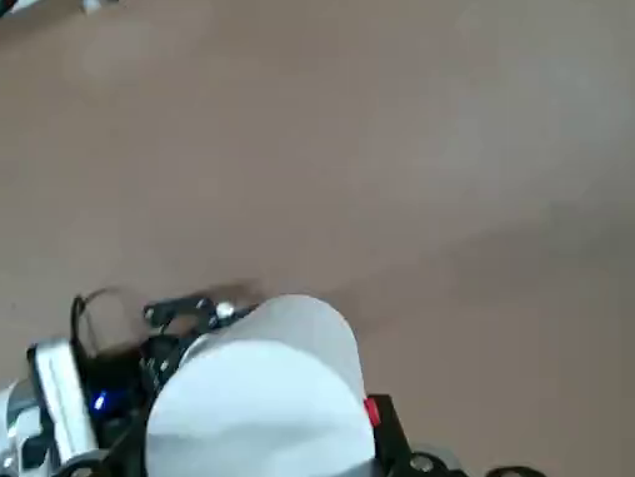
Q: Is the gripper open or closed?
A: Open, around a white cylinder
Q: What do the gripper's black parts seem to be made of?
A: Plastic or metal
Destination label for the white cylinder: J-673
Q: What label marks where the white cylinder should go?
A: The white cylinder should go to J-673.
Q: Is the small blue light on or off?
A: The small blue light is on.
Q: Tell me how far into the scene the spot at (260, 420) sits, measured from the camera.
A: 11.6 centimeters
